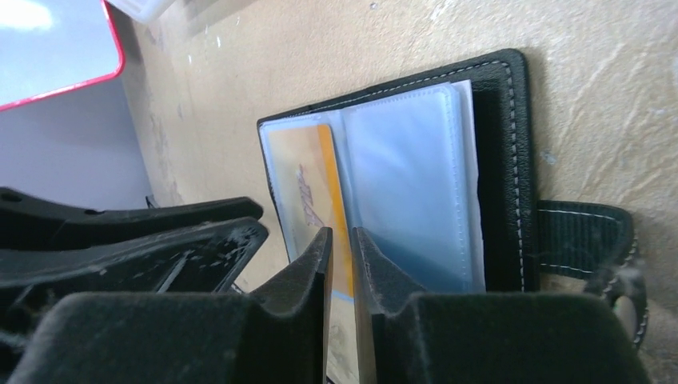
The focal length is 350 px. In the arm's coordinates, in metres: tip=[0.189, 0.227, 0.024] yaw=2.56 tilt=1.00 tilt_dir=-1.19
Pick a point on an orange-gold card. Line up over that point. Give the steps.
Orange-gold card: at (302, 159)
Going straight down, the gripper lands at: (370, 222)
Error right in the picture ≈ -0.037 m
Error up in the picture ≈ 0.024 m
Picture right, in the arm's axes = (cos(yaw), sin(yaw)) = (cos(2.56), sin(2.56)) = (-0.836, 0.549)
Picture up, in the arm's axes = (-sin(yaw), cos(yaw)) = (-0.549, -0.836)
Move = error right · picture right + error up · picture up = -0.037 · (-0.836, 0.549) + 0.024 · (-0.549, -0.836) = (0.018, -0.040) m
New position = tip + move = (0.189, 0.227) + (0.018, -0.040) = (0.207, 0.187) m
Distance to move = √(0.018² + (-0.040)²) = 0.044 m
Lined up to begin with (within 0.02 m)? 0.044 ≥ 0.02, so no
